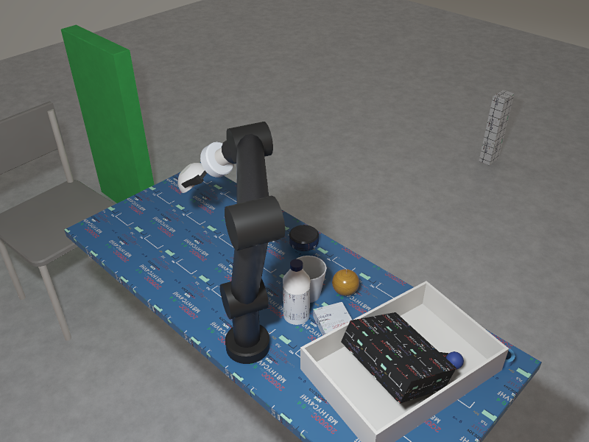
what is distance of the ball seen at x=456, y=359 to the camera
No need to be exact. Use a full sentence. Measured from the camera, the ball seen at x=456, y=359 is 4 ft away.
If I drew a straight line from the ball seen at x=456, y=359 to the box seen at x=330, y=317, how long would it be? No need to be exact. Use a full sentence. In the real scene, the ball seen at x=456, y=359 and the box seen at x=330, y=317 are separated by 1 ft, point to point.
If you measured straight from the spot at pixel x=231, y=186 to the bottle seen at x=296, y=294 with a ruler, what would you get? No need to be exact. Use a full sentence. A string stretched from the spot at pixel x=231, y=186 to the bottle seen at x=296, y=294 would measure 2 ft.
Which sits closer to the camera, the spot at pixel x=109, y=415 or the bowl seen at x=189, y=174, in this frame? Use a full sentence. For the spot at pixel x=109, y=415 versus the bowl seen at x=189, y=174, closer to the camera is the bowl seen at x=189, y=174.
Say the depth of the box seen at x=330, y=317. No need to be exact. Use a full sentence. The box seen at x=330, y=317 lies at roughly 5 ft from the camera.
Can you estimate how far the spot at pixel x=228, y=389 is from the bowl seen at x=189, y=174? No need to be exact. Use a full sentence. A string stretched from the bowl seen at x=189, y=174 to the spot at pixel x=228, y=389 would measure 4 ft.
